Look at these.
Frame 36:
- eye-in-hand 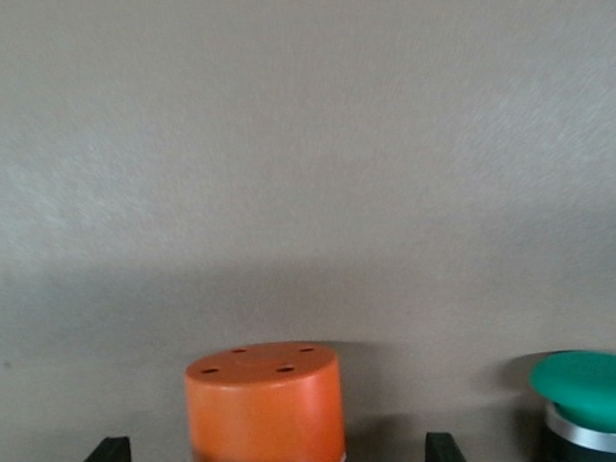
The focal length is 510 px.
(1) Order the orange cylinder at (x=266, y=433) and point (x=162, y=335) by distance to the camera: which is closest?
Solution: That would be the orange cylinder at (x=266, y=433).
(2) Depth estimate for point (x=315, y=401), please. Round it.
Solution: The depth is 13 cm.
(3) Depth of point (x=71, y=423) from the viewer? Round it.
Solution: Somewhere near 18 cm.
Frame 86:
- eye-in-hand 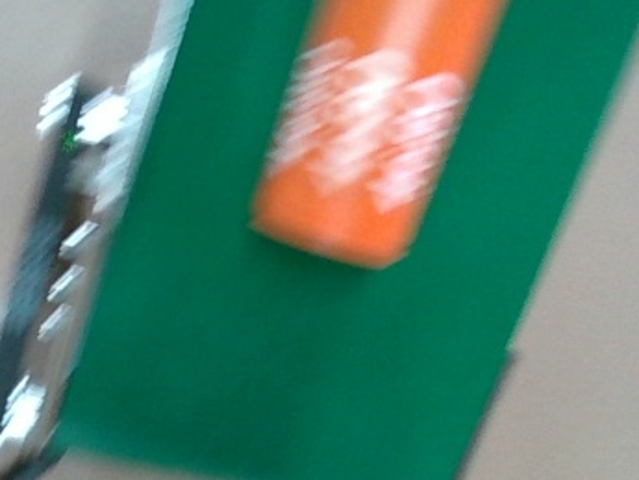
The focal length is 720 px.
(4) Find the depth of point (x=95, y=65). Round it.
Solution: Close to 27 cm.
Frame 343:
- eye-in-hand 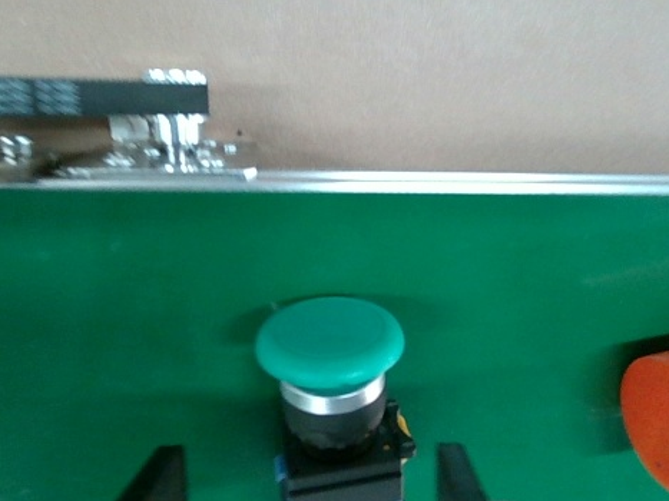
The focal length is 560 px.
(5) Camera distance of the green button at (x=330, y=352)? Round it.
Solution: The green button at (x=330, y=352) sits about 15 cm away.
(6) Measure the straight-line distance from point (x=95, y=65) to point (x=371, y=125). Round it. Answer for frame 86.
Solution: Roughly 12 cm.
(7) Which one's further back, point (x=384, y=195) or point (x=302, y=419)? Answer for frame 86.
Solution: I'd go with point (x=302, y=419).
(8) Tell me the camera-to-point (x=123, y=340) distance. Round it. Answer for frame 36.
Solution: The depth is 17 cm.
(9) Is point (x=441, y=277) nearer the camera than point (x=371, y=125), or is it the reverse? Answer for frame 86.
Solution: Going with point (x=371, y=125).
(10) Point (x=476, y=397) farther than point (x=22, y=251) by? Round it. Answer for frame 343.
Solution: Around 3 cm deeper.
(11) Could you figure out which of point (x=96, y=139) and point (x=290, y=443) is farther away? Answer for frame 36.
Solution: Point (x=96, y=139) is the farther one.
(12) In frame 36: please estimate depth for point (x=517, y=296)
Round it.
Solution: 16 cm, roughly.
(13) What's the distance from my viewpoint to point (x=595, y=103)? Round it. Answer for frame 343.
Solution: Its depth is about 23 cm.
